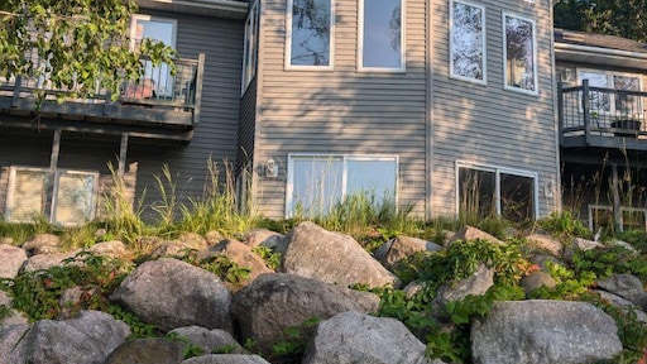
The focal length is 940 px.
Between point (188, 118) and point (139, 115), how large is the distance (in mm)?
821

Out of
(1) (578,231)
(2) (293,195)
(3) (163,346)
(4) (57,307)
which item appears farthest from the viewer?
(2) (293,195)

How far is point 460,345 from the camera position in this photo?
755 centimetres

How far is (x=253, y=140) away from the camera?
15.9 metres

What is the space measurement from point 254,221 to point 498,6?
7816 millimetres

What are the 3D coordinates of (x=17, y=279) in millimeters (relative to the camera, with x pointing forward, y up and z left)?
(8659, -849, 2686)

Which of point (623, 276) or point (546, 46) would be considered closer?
point (623, 276)

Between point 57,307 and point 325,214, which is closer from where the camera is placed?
point 57,307

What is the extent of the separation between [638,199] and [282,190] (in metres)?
8.71

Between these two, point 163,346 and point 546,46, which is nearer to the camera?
point 163,346

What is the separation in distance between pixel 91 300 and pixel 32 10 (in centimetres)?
330

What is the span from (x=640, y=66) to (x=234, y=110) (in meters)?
9.05

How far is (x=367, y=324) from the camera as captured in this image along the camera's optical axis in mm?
7183

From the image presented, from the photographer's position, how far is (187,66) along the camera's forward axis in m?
16.7

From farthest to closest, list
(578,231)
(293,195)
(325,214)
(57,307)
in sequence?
1. (293,195)
2. (325,214)
3. (578,231)
4. (57,307)

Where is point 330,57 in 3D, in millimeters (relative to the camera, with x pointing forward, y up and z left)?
(15924, 2126, -122)

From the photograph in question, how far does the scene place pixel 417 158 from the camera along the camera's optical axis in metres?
15.3

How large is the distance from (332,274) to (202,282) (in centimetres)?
120

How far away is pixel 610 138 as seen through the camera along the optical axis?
17748 mm

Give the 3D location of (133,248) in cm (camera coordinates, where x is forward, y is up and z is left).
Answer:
(966, -65, 188)

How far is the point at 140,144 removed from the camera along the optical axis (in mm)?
17433

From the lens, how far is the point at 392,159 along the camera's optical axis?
50.6 ft

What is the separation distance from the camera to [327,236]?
29.4ft
